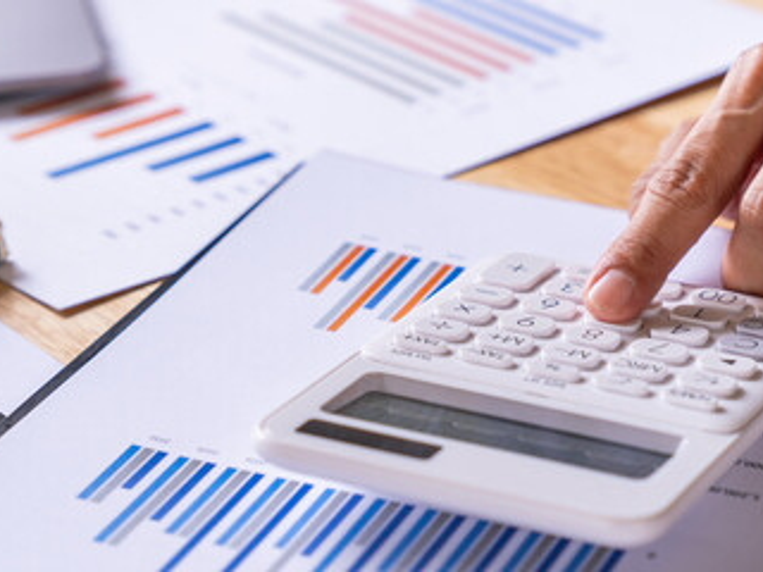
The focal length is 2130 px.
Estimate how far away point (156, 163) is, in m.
0.81
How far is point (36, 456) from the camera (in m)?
0.62
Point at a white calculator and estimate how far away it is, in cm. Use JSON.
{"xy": [556, 401], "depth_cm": 59.7}
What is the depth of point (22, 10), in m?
0.89
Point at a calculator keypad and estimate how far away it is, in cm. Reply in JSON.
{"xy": [602, 356], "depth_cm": 62.0}
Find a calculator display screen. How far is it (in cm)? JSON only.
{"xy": [504, 434], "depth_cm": 58.5}
